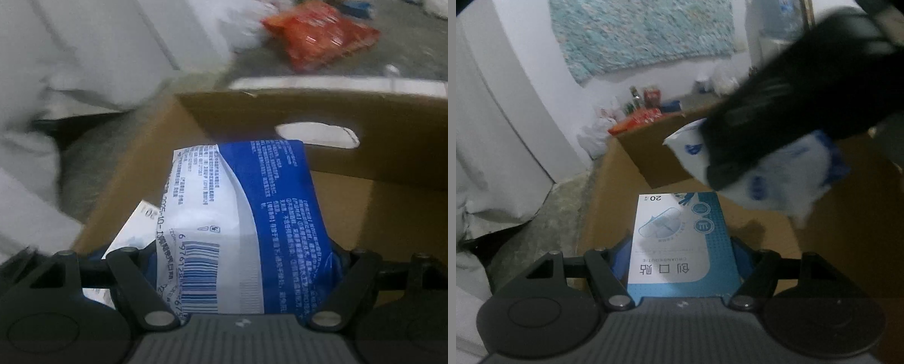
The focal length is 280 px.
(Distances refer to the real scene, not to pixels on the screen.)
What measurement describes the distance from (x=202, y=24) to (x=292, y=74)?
17.37 inches

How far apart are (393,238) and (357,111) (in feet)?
0.385

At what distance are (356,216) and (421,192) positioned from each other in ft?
0.235

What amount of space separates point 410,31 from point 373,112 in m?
1.126

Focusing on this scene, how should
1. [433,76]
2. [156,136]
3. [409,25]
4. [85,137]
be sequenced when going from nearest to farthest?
[156,136], [433,76], [409,25], [85,137]

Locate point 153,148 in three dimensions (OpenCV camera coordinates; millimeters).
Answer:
(-71, -34, 282)

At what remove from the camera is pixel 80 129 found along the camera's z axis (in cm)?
123.5

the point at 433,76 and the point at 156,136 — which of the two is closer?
the point at 156,136

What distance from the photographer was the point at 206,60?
1.256 m

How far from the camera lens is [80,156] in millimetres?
1210

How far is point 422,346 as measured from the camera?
4.2cm

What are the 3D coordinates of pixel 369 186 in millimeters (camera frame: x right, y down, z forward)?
(143, 4, 256)

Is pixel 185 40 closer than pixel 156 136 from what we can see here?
No

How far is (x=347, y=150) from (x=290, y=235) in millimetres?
169

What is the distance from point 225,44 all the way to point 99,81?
1.955 feet

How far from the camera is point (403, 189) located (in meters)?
0.238

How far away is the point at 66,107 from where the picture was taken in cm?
110.0

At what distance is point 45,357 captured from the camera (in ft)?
0.137

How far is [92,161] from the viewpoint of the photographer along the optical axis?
1.159 metres

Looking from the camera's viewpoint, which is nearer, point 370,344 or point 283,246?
point 370,344

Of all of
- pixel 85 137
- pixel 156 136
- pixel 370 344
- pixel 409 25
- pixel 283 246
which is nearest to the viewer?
pixel 370 344

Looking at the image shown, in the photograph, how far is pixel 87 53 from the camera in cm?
97.7

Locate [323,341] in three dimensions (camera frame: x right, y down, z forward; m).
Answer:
(0.021, 0.034, 0.051)
